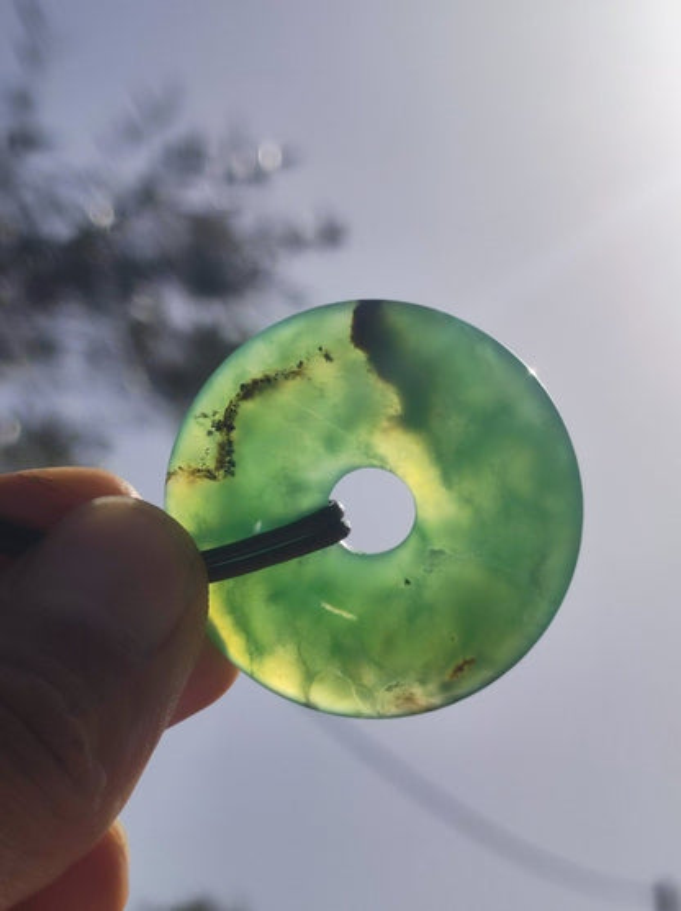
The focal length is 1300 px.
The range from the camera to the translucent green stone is 130 mm.
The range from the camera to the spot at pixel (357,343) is 133 mm.
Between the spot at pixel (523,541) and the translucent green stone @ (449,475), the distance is 10 mm.
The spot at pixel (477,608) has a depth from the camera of 131 mm.
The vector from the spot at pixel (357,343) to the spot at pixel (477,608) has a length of 30 mm.
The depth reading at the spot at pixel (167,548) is 121 mm.
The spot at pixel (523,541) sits 130 mm from the camera.
